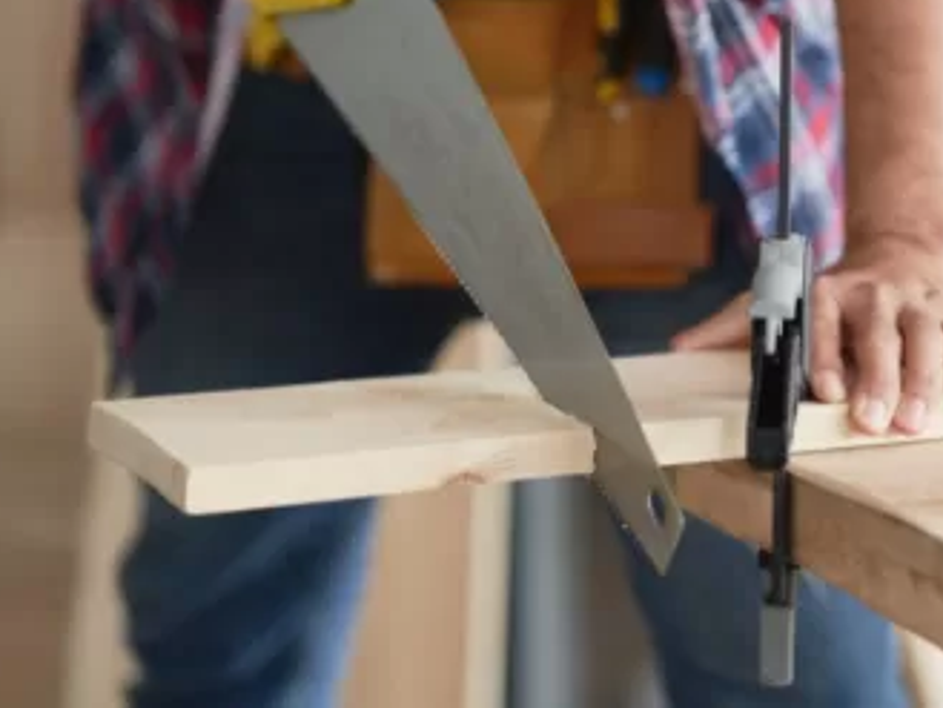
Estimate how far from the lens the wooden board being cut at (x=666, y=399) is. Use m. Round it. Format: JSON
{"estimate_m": 1.9}

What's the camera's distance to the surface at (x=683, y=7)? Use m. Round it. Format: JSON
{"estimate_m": 2.3}

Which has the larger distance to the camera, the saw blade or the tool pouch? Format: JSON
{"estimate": "tool pouch"}

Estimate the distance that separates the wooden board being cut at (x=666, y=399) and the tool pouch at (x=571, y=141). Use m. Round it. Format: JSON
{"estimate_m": 0.6}

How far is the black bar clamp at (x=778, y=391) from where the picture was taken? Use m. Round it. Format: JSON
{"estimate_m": 1.8}

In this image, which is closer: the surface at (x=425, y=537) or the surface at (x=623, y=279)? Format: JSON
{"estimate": "surface at (x=623, y=279)"}

